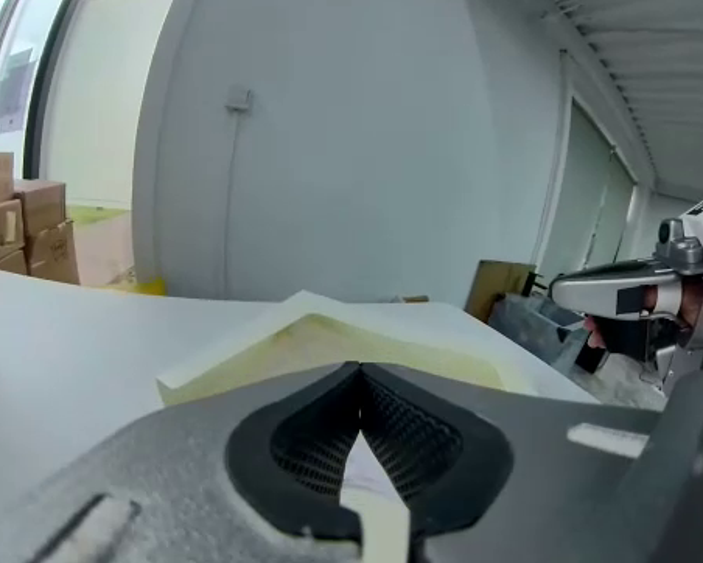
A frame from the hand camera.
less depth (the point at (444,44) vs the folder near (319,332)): folder near (319,332)
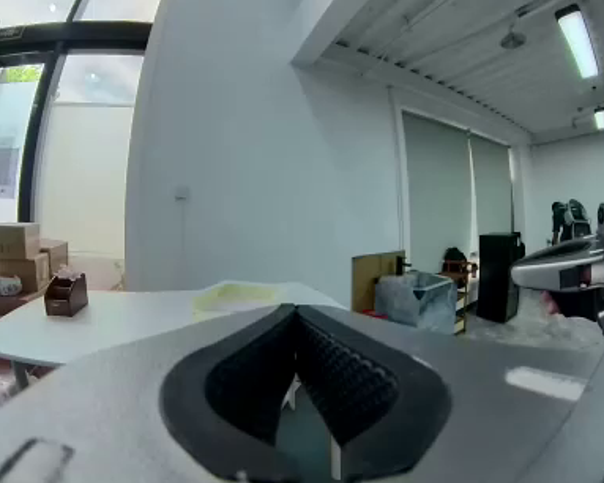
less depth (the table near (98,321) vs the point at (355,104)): table near (98,321)
